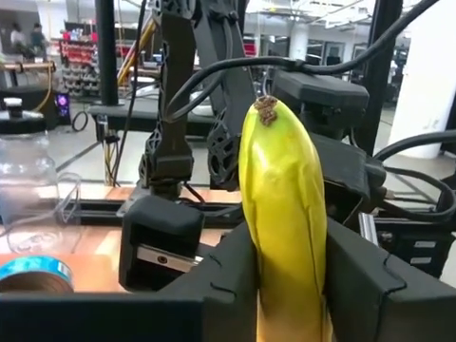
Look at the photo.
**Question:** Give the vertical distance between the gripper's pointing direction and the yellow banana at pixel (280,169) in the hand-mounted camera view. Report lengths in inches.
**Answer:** up: 1.2 inches

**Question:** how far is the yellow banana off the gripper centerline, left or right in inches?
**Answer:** left: 0.2 inches

